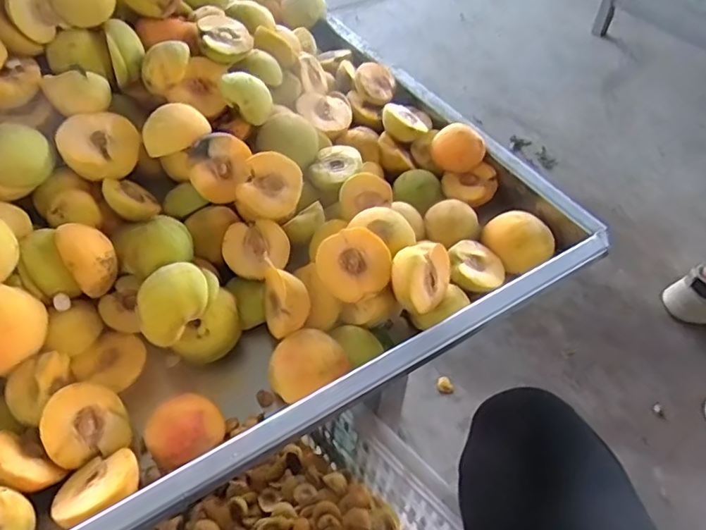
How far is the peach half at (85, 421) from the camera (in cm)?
43.8
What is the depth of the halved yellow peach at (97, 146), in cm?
54.3
